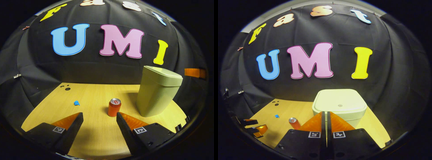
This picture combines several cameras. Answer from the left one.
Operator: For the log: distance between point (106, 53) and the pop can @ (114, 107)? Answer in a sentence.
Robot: Point (106, 53) and the pop can @ (114, 107) are 43.5 centimeters apart.
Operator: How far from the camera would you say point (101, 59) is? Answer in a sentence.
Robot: The estimated depth of point (101, 59) from the camera is 55.0 centimeters.
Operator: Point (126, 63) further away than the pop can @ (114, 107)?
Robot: yes
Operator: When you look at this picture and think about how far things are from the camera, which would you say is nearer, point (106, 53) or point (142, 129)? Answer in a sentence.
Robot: Of point (106, 53) and point (142, 129), the shallower in depth is point (142, 129).
